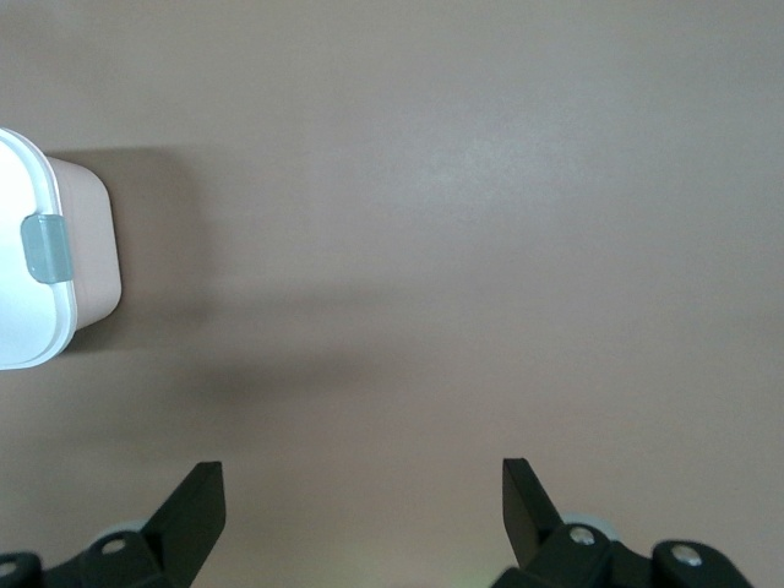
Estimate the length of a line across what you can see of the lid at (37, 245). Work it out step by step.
Real span ≈ 21.3 cm
Edges: (37, 150), (37, 364)
Apparent span = 364 − 150 = 214 px
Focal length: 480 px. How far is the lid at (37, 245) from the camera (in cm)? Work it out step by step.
Depth = focal length × real span ÷ apparent span = 480 × 21.3 ÷ 214 = 47.8 cm
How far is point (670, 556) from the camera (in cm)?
9.6
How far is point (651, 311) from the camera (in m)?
0.608
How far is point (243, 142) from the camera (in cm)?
58.1
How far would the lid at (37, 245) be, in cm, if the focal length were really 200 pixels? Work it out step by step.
Depth = focal length × real span ÷ apparent span = 200 × 21.3 ÷ 214 = 19.9 cm
